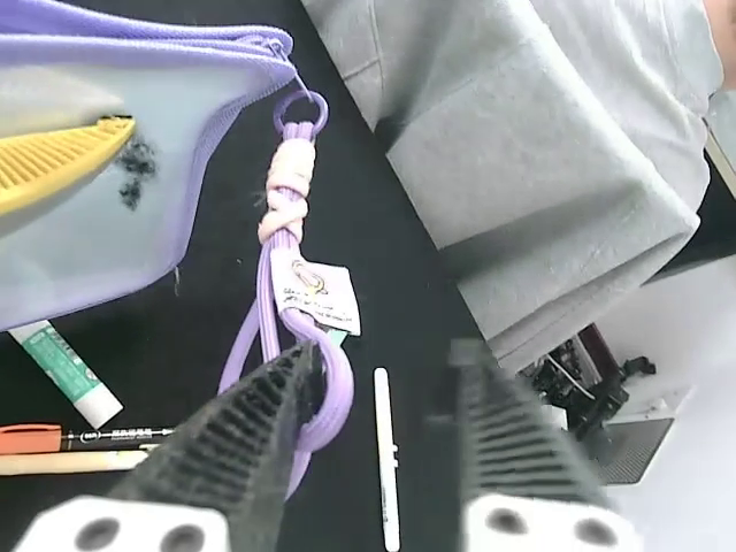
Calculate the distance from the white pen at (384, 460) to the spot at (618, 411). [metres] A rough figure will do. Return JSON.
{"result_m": 1.21}
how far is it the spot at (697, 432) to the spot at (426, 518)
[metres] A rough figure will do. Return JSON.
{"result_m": 1.05}
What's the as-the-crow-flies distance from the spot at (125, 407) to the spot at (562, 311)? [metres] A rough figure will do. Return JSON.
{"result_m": 0.49}
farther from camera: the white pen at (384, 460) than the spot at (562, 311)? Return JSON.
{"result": false}
